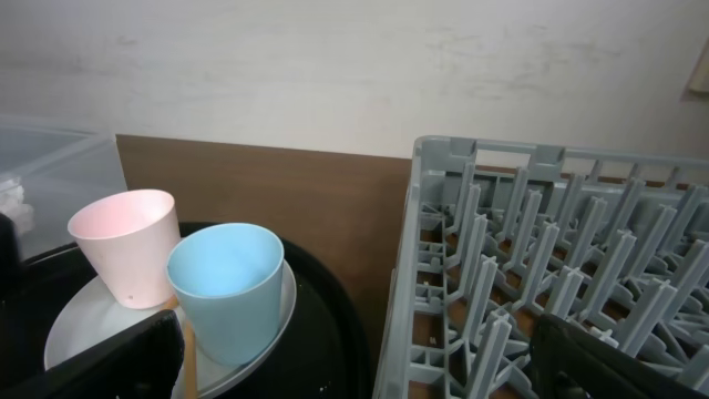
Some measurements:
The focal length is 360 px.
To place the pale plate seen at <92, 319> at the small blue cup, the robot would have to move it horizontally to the right in the image.
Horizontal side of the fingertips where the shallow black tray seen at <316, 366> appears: left
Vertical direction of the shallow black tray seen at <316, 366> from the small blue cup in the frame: down
